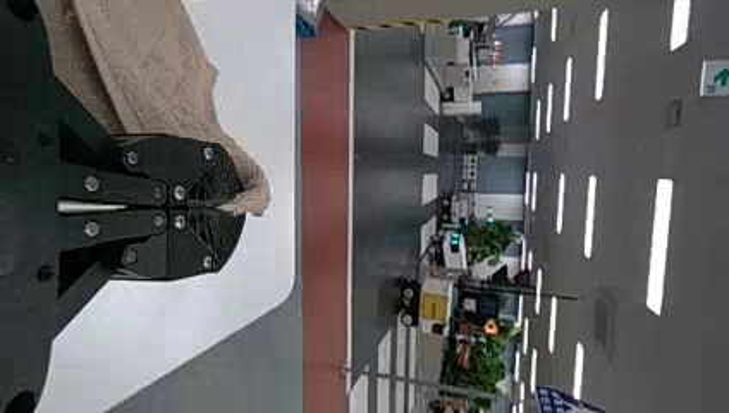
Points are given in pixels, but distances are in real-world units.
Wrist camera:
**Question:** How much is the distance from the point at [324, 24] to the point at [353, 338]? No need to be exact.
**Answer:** 2.7 m

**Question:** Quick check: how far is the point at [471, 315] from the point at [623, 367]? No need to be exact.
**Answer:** 9.5 m

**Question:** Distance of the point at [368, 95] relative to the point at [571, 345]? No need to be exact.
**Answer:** 5.7 m

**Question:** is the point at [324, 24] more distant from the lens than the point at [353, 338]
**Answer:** nope

